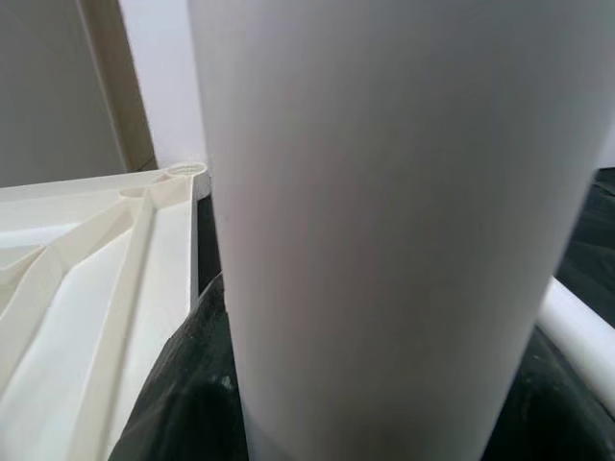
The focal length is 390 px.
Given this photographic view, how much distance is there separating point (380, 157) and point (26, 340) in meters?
0.391

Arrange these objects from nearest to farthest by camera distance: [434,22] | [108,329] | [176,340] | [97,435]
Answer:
1. [434,22]
2. [176,340]
3. [97,435]
4. [108,329]

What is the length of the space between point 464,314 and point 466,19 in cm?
3.7

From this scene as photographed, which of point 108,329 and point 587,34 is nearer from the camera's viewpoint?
point 587,34

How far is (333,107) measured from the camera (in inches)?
1.72

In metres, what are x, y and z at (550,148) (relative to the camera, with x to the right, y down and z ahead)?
(0.029, -0.009, 0.046)

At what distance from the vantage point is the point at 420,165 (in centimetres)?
4.5

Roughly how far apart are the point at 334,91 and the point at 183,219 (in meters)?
0.480

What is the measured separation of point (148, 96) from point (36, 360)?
11.98 inches

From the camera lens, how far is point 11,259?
416mm

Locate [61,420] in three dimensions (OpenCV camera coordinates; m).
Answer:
(-0.159, 0.125, 0.249)

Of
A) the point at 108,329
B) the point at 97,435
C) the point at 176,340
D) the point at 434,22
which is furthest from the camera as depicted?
the point at 108,329

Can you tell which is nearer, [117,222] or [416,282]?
[416,282]

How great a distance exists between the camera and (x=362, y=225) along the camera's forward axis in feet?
0.158

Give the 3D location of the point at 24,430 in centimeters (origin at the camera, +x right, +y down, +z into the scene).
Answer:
(-17.9, 12.9, 24.5)

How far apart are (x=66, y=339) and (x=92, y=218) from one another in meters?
0.149

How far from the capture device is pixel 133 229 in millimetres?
439

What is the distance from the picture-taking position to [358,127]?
44mm

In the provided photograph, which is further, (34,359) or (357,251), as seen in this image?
(34,359)

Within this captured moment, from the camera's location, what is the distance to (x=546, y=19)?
0.130ft

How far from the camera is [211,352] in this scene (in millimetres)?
63

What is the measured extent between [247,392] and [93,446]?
0.222 metres

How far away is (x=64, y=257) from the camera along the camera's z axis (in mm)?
421
